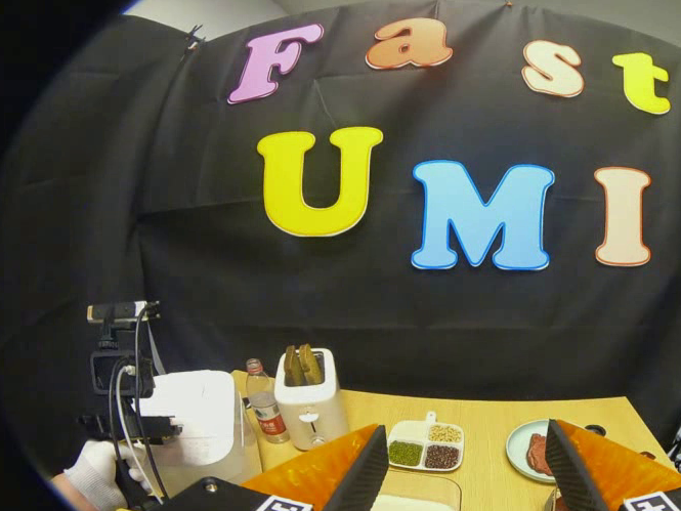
Work out how far the surface at x=421, y=162 is from the camera's viewpoint. Measure in metres.
=> approximately 0.764 m
Report the point-to-point distance between the surface at x=356, y=363 and the surface at x=606, y=313. Measure in metres.
=> approximately 0.703 m
How far does the surface at x=585, y=230 lie from the point of view of this shot in metres?
=> approximately 0.654 m
Can you tell how far the surface at x=356, y=363 is from the camera in metres?
=> approximately 0.860 m
Can you tell if the surface at x=199, y=297 is closer to the camera than the surface at x=606, y=313?
=> nope
